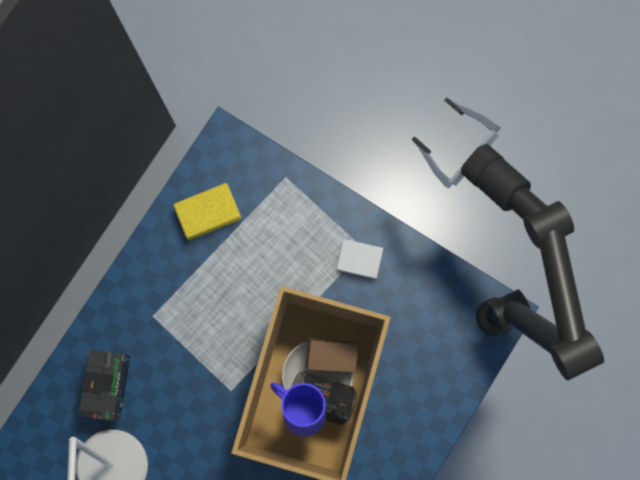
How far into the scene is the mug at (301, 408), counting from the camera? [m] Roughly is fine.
1.9 m.
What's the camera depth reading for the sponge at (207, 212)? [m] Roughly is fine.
2.0 m.
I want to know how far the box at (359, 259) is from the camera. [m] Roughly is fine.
2.0 m.
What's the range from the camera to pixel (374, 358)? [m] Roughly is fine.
1.8 m.
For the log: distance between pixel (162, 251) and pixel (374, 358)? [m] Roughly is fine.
0.5 m.
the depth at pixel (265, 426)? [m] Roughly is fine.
2.0 m.
